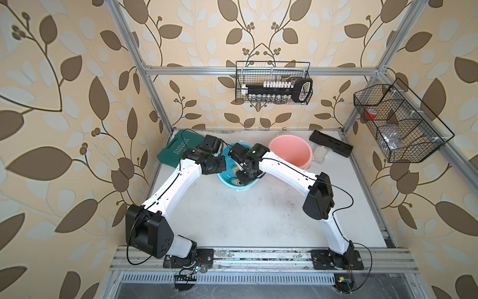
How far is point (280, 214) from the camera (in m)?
0.87
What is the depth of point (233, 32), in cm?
81.2
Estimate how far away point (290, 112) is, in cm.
116.3
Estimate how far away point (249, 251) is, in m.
0.78
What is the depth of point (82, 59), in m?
0.61
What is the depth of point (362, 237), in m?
0.82
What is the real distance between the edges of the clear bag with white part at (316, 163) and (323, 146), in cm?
12.0
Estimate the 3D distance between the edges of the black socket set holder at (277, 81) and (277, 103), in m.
0.11
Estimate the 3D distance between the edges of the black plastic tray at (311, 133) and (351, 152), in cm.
25.0
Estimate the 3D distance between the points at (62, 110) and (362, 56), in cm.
121.5
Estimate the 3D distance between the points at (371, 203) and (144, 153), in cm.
120.2
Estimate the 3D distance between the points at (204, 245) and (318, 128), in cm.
98.6
